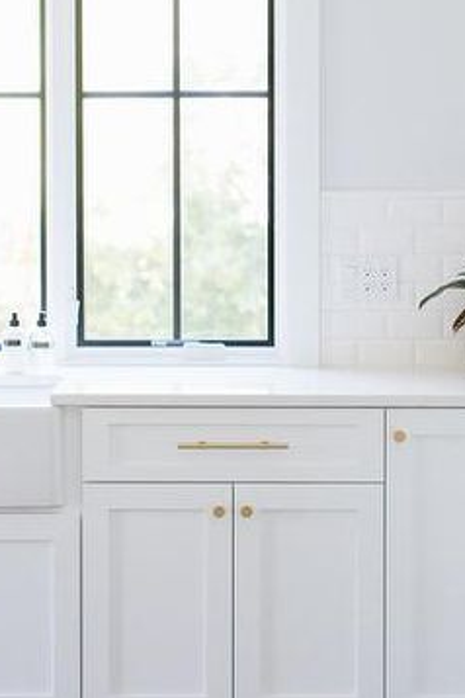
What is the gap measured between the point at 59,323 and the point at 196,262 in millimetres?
432

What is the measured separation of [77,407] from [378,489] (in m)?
0.77

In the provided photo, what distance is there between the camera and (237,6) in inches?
171

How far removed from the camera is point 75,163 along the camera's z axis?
14.2ft

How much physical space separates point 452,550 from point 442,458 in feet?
0.75

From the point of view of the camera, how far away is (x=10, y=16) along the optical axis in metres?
4.37

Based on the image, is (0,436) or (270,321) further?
(270,321)

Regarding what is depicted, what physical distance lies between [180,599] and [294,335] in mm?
857

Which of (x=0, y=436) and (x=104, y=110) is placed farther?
(x=104, y=110)

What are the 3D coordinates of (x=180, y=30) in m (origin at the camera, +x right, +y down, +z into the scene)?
(-0.15, -0.93, 4.35)

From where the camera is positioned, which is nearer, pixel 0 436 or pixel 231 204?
pixel 0 436

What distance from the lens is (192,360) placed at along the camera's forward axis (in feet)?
14.3

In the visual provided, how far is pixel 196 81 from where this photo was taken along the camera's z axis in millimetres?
4372

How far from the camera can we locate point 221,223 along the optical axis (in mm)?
4388

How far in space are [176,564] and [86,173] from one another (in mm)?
1243

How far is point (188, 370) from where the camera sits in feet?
13.9

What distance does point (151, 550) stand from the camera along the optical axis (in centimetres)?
377

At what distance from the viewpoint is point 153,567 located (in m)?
3.77

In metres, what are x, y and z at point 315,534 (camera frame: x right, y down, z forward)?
(0.21, 0.46, 3.76)

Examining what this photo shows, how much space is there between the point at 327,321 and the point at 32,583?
3.63ft

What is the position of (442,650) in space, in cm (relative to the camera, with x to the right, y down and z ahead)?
(52, 74, 377)
